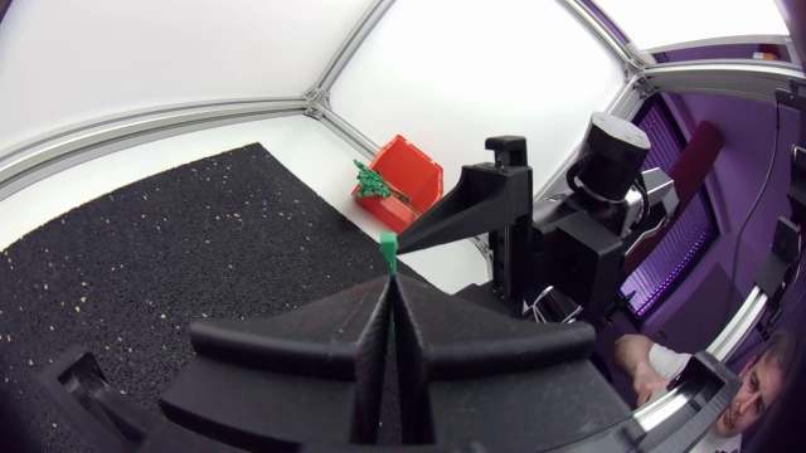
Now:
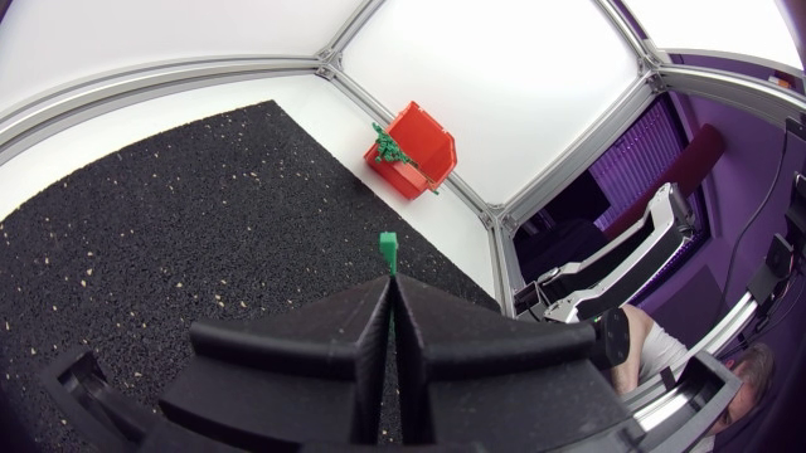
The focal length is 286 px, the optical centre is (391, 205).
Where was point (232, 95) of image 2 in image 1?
[218, 139]
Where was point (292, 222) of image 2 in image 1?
[273, 259]
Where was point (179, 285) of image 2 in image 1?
[163, 316]
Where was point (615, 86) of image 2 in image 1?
[603, 96]
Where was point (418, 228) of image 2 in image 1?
[407, 261]
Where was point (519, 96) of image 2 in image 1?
[506, 119]
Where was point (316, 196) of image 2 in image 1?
[299, 235]
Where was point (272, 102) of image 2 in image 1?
[258, 144]
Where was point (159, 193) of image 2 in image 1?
[147, 232]
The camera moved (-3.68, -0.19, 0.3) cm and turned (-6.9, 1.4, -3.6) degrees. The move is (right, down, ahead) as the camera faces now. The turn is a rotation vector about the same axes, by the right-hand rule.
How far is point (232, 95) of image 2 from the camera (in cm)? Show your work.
In image 1: (218, 139)
Lens distortion: too large to triangulate
Depth by eye ≈ 39.8 cm
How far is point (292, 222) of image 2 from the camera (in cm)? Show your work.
In image 1: (273, 259)
Lens distortion: too large to triangulate
Depth by eye ≈ 31.2 cm
